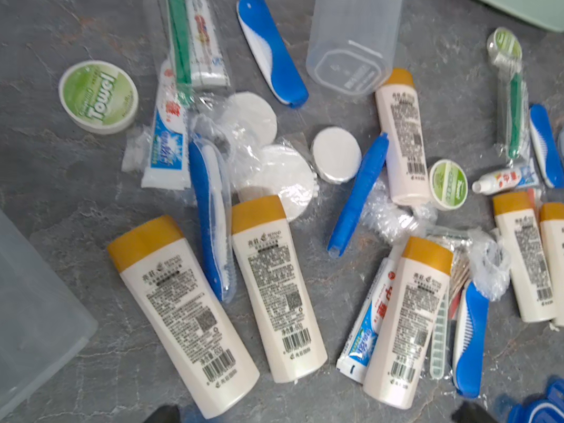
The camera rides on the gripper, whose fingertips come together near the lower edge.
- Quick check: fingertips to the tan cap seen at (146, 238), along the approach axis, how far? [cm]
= 12.6
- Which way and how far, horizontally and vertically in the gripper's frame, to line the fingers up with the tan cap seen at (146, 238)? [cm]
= left: 10.4, down: 2.0
